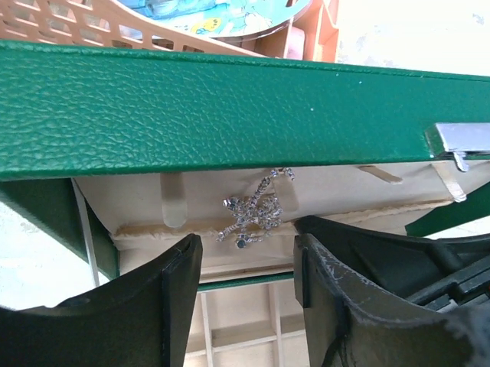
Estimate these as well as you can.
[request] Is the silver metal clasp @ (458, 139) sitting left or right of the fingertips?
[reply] right
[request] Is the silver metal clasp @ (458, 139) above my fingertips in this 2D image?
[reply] yes
